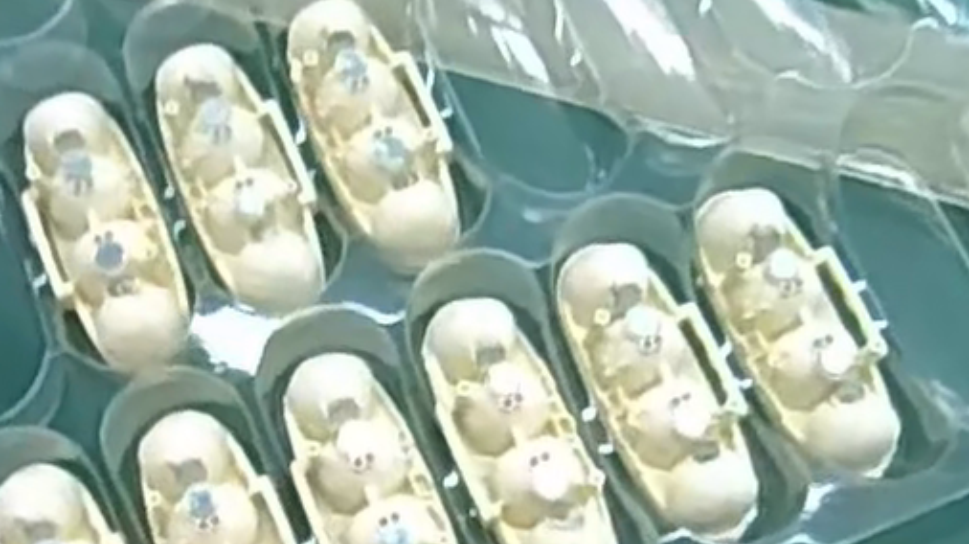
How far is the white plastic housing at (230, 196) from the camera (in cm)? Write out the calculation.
Edge pixels: (182, 48), (298, 311)
Actual size ≈ 6.1 cm
Size in pixels = √((298 - 182)² + (311 - 48)²) = 287 px
Focal length ≈ 1390 px
Depth = focal length × actual size / size in pixels = 1390 × 6.1 / 287 = 29.5 cm
